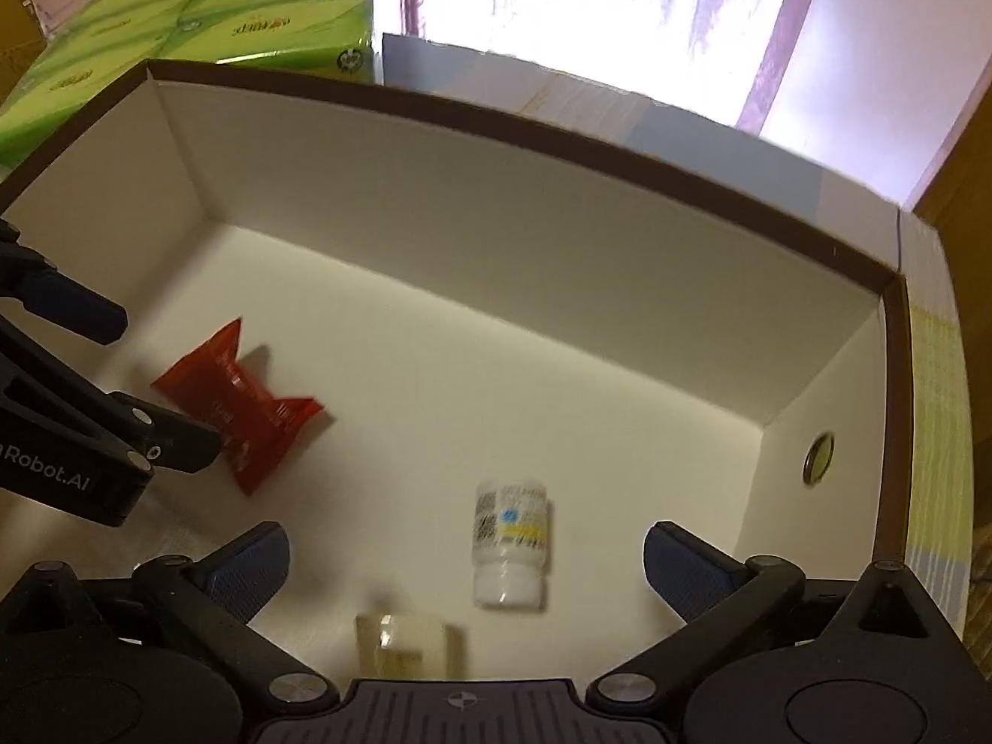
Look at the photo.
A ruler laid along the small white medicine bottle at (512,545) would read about 1.9 inches.
